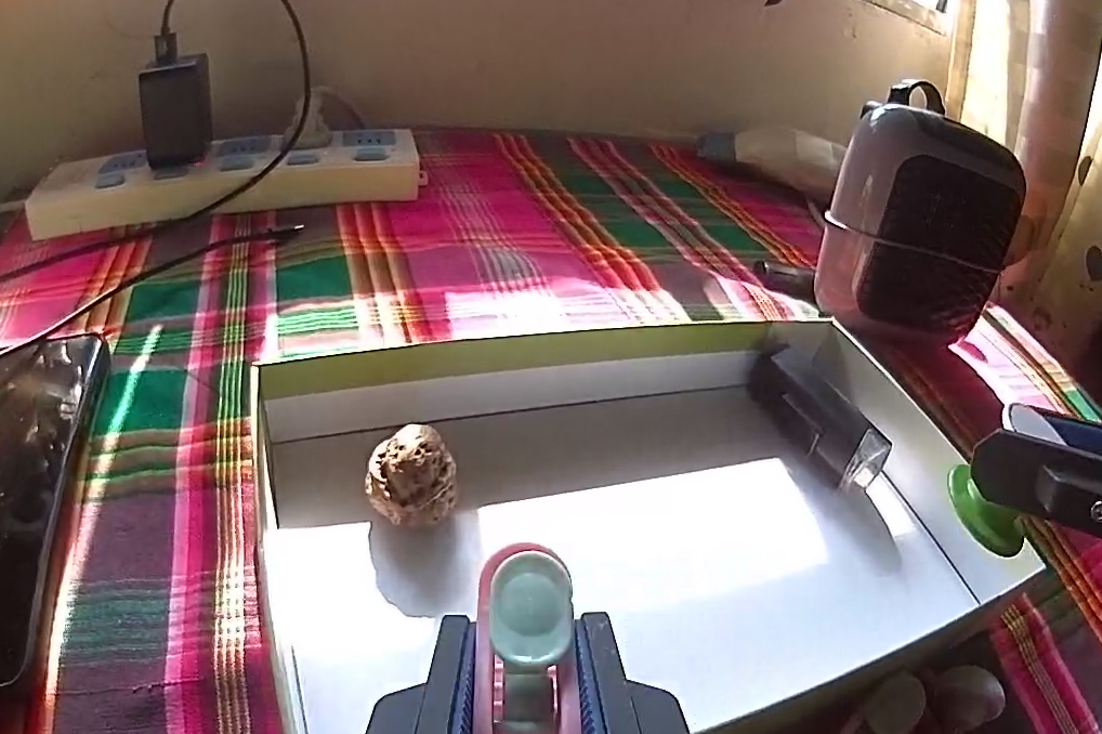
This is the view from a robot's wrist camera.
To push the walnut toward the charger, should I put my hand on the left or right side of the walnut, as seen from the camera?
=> Right.
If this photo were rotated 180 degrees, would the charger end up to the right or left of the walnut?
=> Right.
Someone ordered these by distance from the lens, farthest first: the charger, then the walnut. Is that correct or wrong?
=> Correct.
